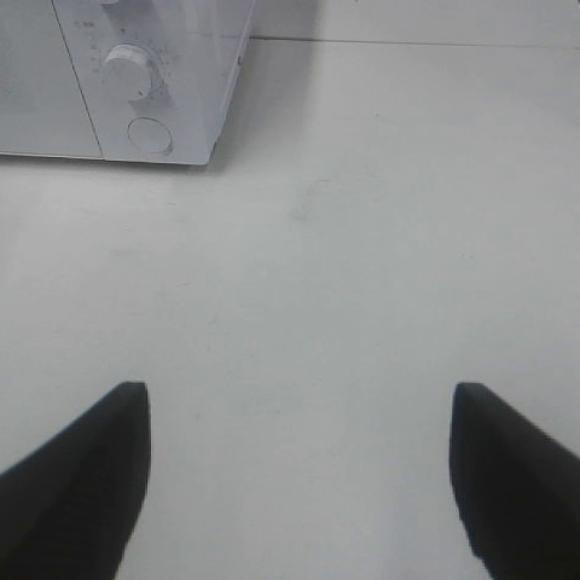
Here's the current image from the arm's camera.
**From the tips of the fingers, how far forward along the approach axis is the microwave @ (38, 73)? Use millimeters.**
Around 396 millimeters to go.

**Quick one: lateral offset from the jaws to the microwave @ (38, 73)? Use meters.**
My estimate is 0.196 meters left.

